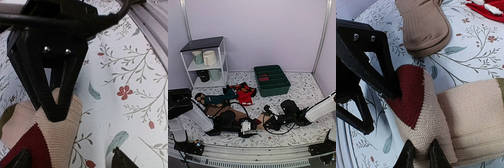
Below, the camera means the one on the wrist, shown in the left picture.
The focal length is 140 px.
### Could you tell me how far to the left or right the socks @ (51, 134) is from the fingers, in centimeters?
left 1.6

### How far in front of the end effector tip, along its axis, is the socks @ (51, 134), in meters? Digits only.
0.020

